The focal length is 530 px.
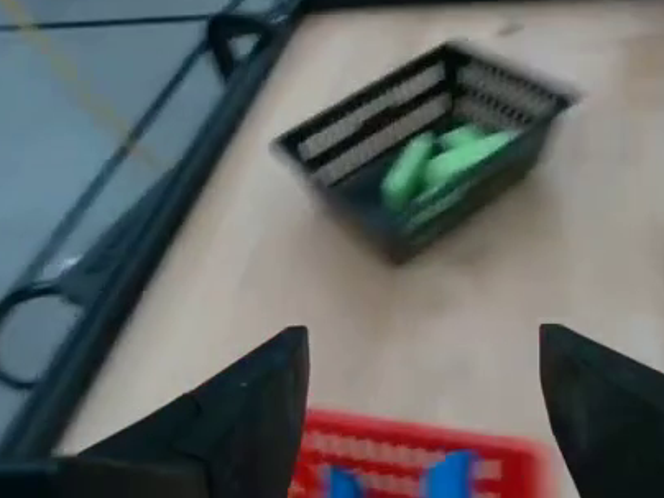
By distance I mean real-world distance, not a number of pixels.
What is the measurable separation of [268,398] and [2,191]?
7.500ft

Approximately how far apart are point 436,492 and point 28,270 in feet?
5.948

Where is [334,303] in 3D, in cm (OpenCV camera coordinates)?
(0.2, 3.1, 30.9)

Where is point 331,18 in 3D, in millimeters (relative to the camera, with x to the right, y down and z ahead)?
(0, -229, 531)

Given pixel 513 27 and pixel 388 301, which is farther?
pixel 513 27

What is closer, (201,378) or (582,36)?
(201,378)

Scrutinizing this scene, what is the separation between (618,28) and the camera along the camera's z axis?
426 mm

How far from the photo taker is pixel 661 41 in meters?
0.403

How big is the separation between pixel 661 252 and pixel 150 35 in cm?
276.3

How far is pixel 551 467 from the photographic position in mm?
229

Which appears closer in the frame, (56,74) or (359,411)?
(359,411)

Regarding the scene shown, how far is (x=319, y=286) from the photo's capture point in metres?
0.319

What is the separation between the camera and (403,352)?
27.9 centimetres

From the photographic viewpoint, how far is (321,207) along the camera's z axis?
36.1cm

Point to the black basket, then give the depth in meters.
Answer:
(334,122), 0.337 meters

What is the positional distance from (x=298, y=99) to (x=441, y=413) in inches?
11.68

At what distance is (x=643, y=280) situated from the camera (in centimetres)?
27.4

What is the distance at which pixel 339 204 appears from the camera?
0.314 metres
